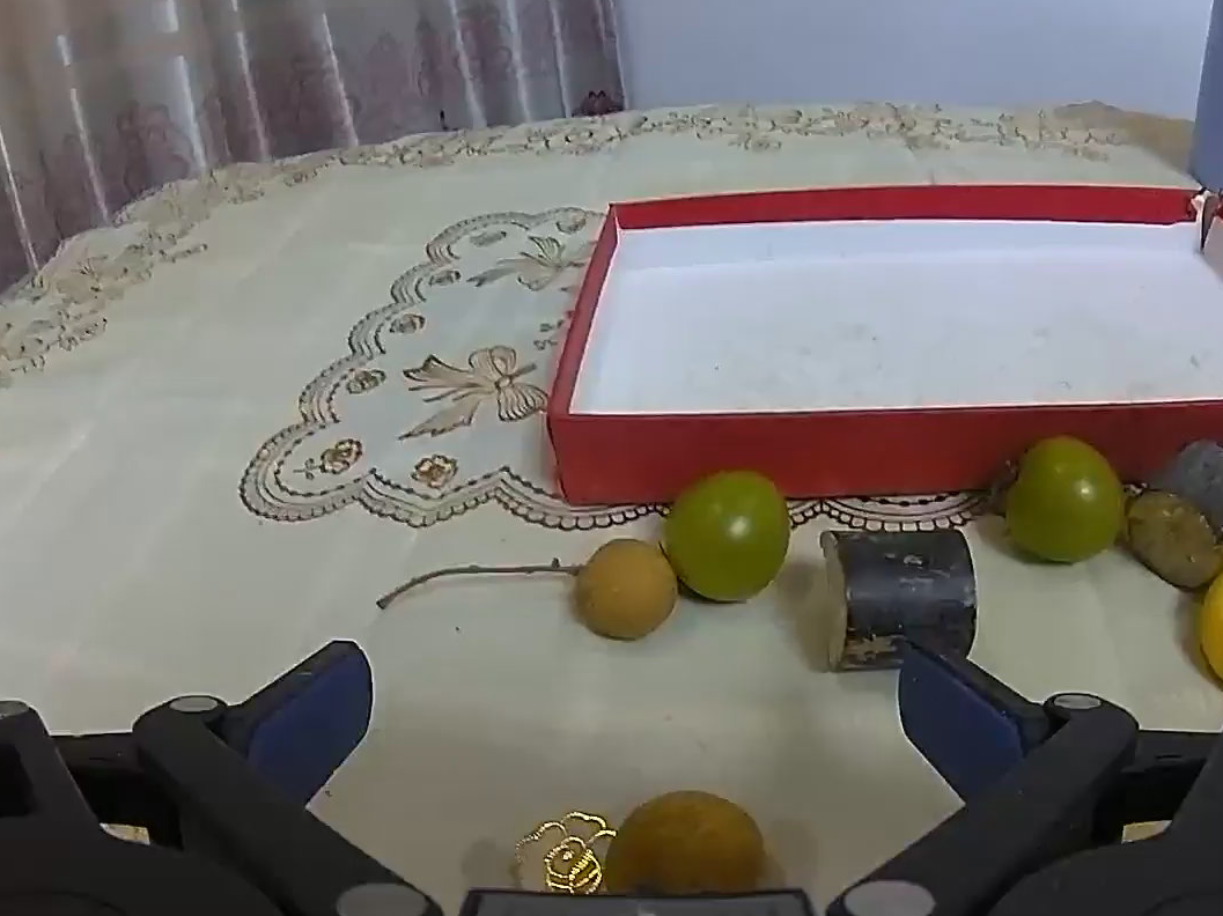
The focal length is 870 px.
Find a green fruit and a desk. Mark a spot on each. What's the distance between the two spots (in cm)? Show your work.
Green fruit: at (726, 533), depth ≈ 22.3 cm
Desk: at (65, 484), depth ≈ 32.1 cm
Gap in the image plane ≈ 27.5 cm
Depth gap = 32.1 - 22.3 = 9.8 cm
Distance = √(gap in the image plane² + depth gap²) = √(27.5² + 9.8²) = 29.2 cm
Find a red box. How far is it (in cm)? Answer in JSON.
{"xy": [979, 455], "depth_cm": 24.7}
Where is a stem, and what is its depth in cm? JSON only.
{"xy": [485, 569], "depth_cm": 25.6}
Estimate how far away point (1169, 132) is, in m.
0.569
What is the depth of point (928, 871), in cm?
6.4
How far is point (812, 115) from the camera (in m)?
0.627
